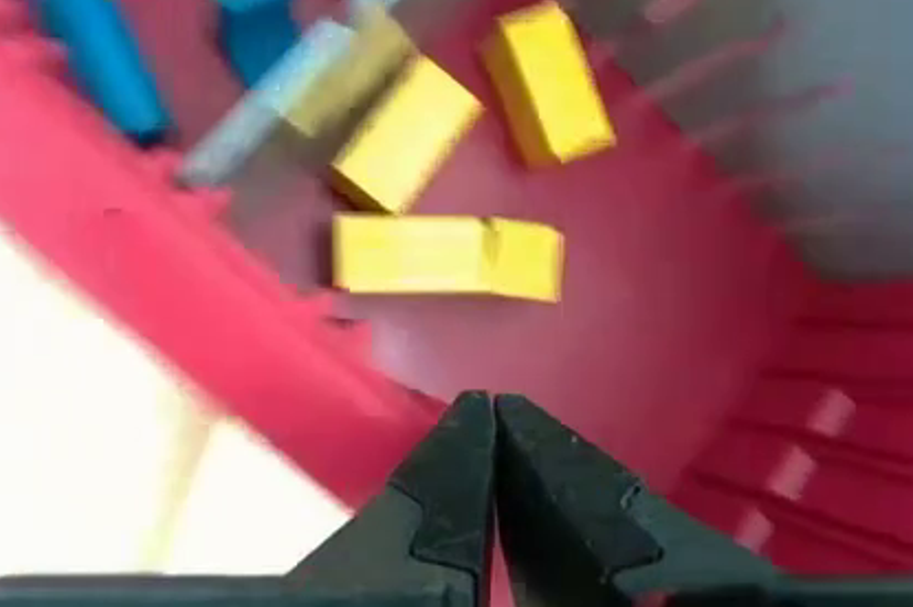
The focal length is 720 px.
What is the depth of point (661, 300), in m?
0.324
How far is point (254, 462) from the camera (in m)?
0.299
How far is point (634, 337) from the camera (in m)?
0.319
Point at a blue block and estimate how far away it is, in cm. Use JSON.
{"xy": [80, 9], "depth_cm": 23.3}
